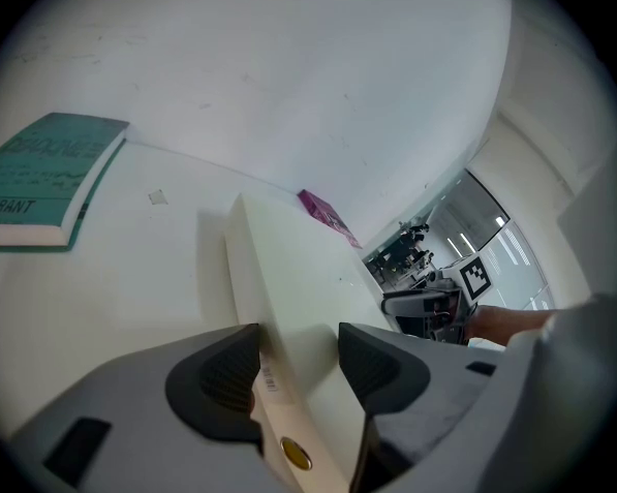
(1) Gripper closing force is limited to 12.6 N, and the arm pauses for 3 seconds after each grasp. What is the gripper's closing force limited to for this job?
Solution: The gripper's closing force is limited to 12.6 N.
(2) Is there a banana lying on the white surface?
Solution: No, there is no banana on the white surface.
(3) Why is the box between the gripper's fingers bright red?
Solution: The box between the gripper's fingers isn't red; it is white.
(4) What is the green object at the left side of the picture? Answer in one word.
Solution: Book
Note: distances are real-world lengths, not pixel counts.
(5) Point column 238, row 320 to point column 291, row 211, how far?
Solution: Close to 0.127 metres.
